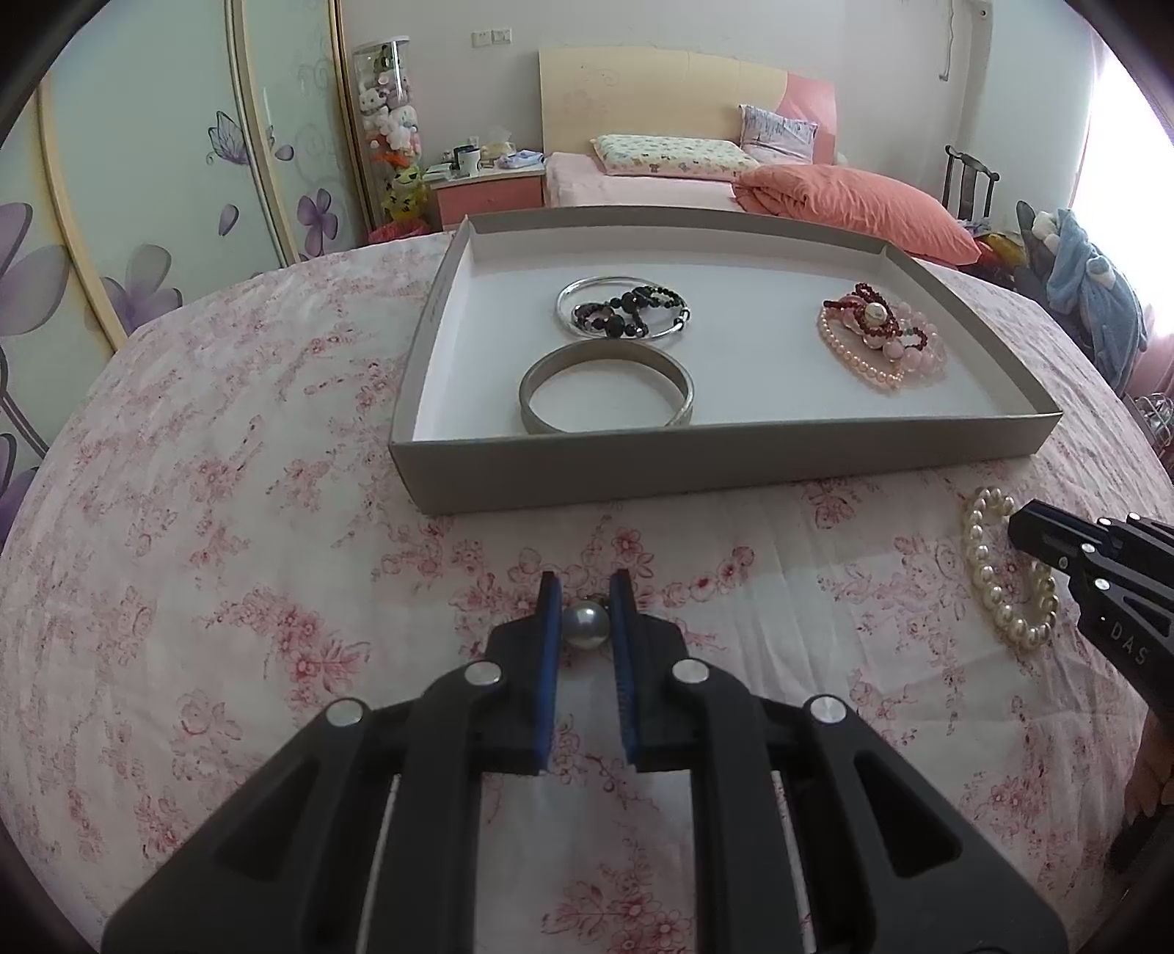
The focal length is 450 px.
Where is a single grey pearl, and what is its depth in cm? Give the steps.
Position in the image: (585, 626)
Opposite edges: (584, 599), (586, 650)
Size in pixels = √((586 - 584)² + (650 - 599)²) = 51 px
True size ≈ 1.4 cm
Distance = focal length · true size / size in pixels = 450 · 1.4 / 51 = 12.4 cm
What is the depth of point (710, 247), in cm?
27.1
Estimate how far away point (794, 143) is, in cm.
152.1
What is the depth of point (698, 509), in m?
0.148
